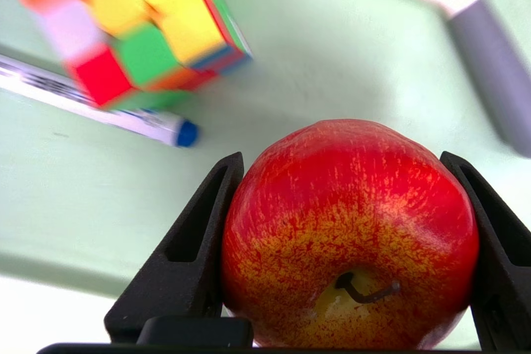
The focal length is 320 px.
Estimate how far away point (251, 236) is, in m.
0.07
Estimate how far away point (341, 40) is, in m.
0.17
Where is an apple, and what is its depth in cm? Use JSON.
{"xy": [349, 243], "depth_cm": 7.3}
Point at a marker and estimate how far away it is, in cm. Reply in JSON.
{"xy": [20, 78], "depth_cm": 15.3}
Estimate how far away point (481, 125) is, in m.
0.18
